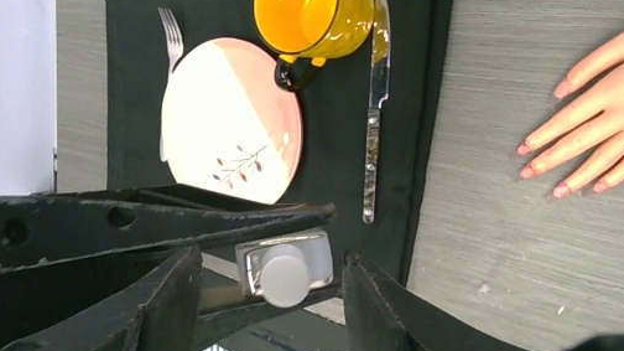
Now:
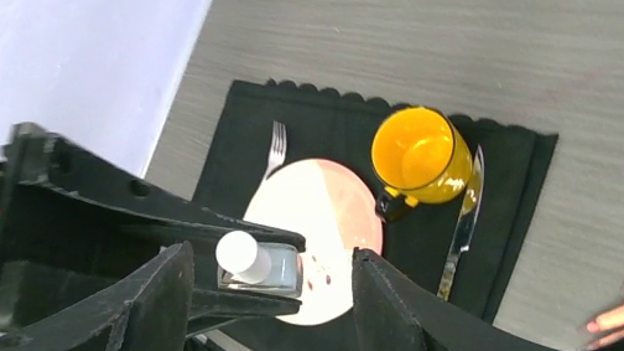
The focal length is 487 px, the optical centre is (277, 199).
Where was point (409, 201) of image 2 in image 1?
[315, 62]
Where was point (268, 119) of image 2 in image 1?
[152, 7]
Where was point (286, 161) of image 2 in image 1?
[185, 50]
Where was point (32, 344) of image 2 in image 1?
on the gripper
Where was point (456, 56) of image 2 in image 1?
out of view
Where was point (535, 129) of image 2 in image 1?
out of view
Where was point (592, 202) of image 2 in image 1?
[507, 11]
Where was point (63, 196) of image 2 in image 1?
moved
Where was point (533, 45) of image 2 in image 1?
out of view
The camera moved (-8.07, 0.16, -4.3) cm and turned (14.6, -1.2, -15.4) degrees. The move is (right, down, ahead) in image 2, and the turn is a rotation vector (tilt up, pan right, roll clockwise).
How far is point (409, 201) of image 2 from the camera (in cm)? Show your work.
Same point in image 1: (315, 62)
Lens distortion: small
With the camera's turn undone = (315, 62) rotated by (-14.6, 1.2, 15.4) degrees = (341, 204)
Shift in x = 341 − 409 = -68 px
Pixels from centre = 341 − 277 = 64 px
Depth = (focal length × move right − pixels from centre × move ahead) / shift = (487 × (-8.07) − 64 × (-4.3)) / (-68) = (-3930.09 − (-275.2)) / (-68) = -3654.89 / (-68) = 53.7 cm
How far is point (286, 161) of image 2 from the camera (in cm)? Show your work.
Same point in image 1: (185, 50)
Lens distortion: small
With the camera's turn undone = (185, 50) rotated by (-14.6, 1.2, 15.4) degrees = (224, 161)
Shift in x = 224 − 286 = -62 px
Pixels from centre = 224 − 277 = -53 px
Depth = (focal length × move right − pixels from centre × move ahead) / shift = (487 × (-8.07) − (-53) × (-4.3)) / (-62) = (-3930.09 − 227.9) / (-62) = -4157.99 / (-62) = 67.1 cm
